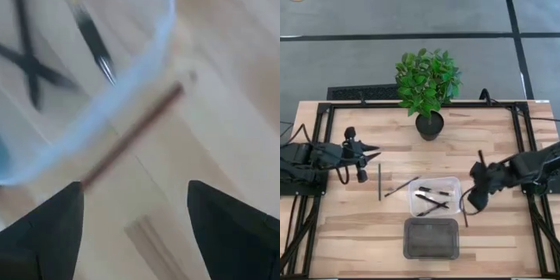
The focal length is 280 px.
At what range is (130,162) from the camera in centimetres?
21.6

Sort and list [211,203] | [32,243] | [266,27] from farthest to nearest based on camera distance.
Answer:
[266,27], [211,203], [32,243]

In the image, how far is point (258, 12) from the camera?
0.198m

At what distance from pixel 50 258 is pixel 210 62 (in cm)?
17.8

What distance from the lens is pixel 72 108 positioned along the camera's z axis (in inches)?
8.75

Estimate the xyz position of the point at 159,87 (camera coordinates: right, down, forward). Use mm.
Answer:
(14, -38, 210)

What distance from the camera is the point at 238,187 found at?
0.203 meters

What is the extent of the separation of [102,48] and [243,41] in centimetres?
10.0

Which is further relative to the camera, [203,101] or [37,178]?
[37,178]

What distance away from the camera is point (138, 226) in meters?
0.216

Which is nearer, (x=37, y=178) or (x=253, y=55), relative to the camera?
(x=253, y=55)

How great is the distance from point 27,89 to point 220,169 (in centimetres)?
16.5

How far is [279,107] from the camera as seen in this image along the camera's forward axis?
0.197 metres

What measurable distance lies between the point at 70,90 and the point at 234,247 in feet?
0.590

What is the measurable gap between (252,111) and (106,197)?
0.123 m

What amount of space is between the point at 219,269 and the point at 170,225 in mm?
131

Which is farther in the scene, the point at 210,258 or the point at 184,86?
the point at 184,86

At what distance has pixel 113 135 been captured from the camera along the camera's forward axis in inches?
8.55

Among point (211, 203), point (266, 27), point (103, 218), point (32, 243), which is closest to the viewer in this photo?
point (32, 243)

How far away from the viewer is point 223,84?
7.98 inches

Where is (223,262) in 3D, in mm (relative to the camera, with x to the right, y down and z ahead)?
(23, 35, 82)

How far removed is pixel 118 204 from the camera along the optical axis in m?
0.218

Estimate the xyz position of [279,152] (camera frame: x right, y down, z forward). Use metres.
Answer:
(0.092, 0.008, 0.198)
